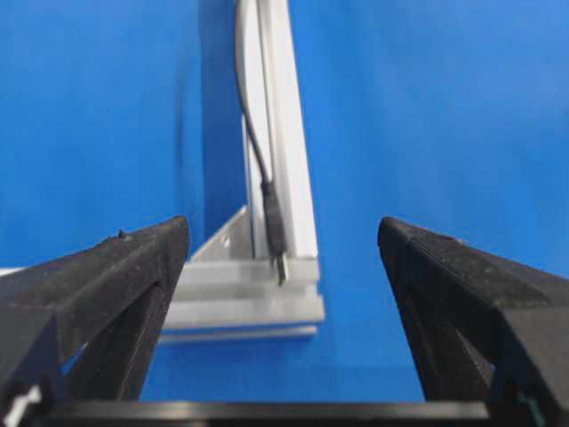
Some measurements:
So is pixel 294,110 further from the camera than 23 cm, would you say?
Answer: Yes
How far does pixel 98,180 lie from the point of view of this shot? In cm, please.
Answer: It's about 30.8 cm away.
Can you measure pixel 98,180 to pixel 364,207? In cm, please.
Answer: Roughly 14.9 cm.
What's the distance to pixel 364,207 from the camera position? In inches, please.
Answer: Around 12.7 in.
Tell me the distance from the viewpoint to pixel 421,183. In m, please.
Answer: I'd estimate 0.337 m.
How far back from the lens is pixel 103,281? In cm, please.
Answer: Somewhere near 9.8 cm.
